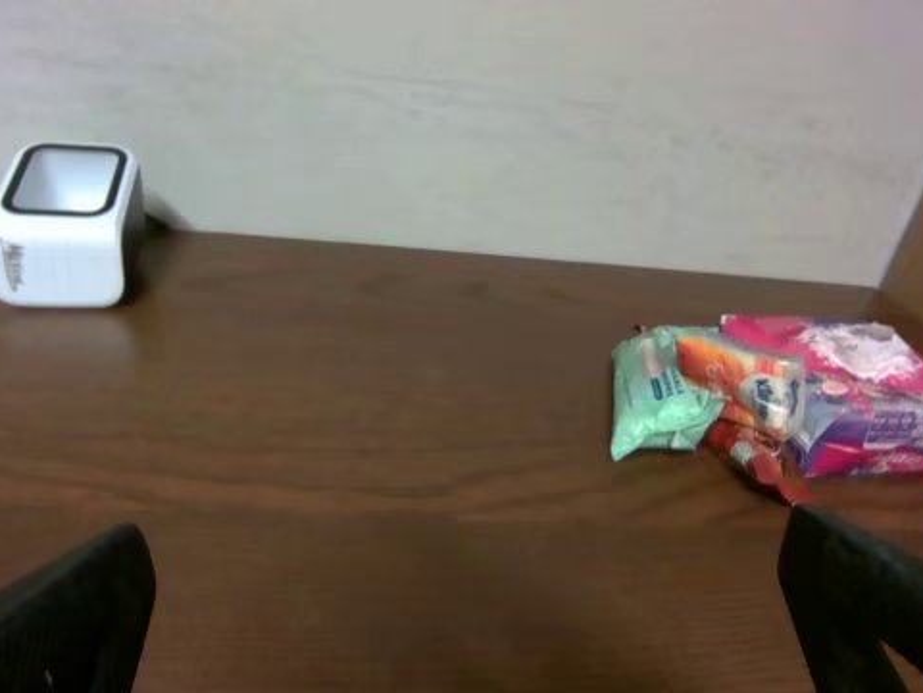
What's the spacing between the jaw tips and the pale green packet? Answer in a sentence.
Measured at the fingertips, my distance to the pale green packet is 12.3 in.

